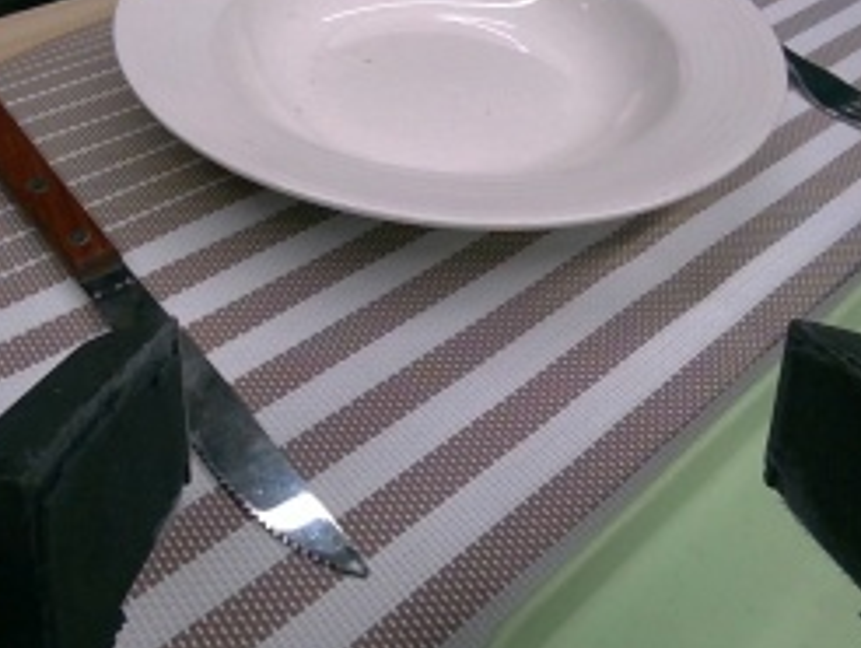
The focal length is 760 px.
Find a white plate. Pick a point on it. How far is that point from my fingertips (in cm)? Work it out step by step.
Where the fingertips would meet: pixel (482, 355), depth ≈ 11.2 cm
White plate: pixel (446, 57), depth ≈ 27.4 cm
Forward = object depth - fingertip depth = 27.4 - 11.2 = 16.2 cm
Right of the fingertips ≈ 0.3 cm
Down from the fingertips ≈ -9.8 cm
Straight-line distance = √(forward² + right² + down²) = √(16.2² + 0.3² + (-9.8)²) = 18.9 cm
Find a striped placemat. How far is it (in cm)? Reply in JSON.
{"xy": [470, 373], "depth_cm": 19.1}
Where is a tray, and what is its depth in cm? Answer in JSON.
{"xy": [694, 632], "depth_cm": 14.9}
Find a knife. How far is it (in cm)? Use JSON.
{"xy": [239, 453], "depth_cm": 17.1}
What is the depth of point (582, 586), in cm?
14.8
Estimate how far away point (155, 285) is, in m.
0.204
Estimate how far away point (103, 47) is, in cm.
28.2
